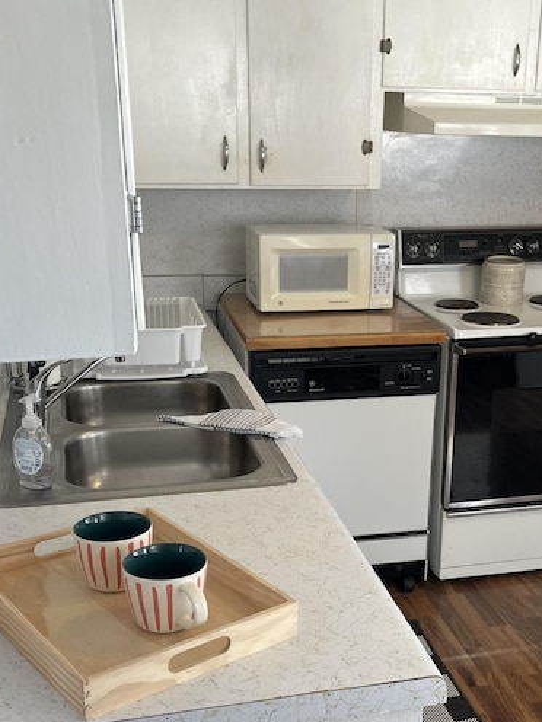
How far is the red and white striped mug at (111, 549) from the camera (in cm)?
125.4
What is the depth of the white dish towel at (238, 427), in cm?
194.2
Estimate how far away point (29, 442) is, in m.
1.610
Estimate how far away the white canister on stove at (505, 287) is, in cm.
321.3
